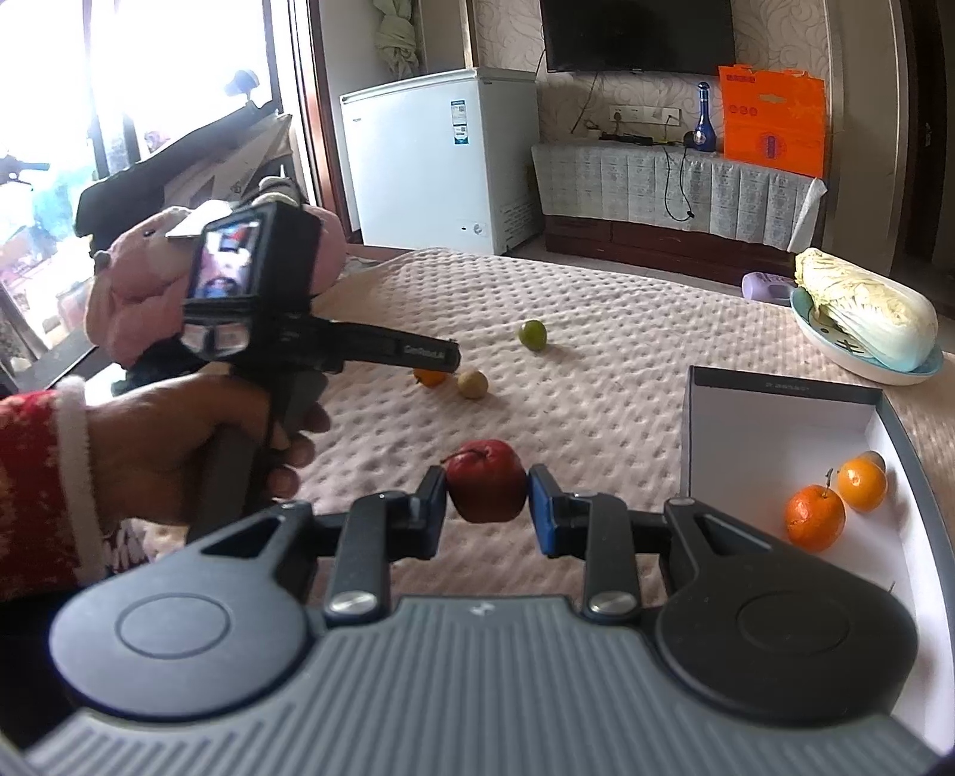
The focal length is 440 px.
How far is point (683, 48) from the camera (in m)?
1.419
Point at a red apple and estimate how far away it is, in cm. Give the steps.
Position in the image: (485, 481)
Edges: (480, 440), (493, 523)
Size in pixels = √((493 - 480)² + (523 - 440)²) = 84 px
Actual size ≈ 2.6 cm
Distance = focal length · actual size / size in pixels = 440 · 2.6 / 84 = 13.6 cm
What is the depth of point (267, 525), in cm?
7.7
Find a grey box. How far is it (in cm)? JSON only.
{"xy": [776, 382], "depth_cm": 27.4}
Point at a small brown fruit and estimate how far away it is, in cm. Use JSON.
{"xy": [472, 384], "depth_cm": 35.3}
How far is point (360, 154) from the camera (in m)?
1.965
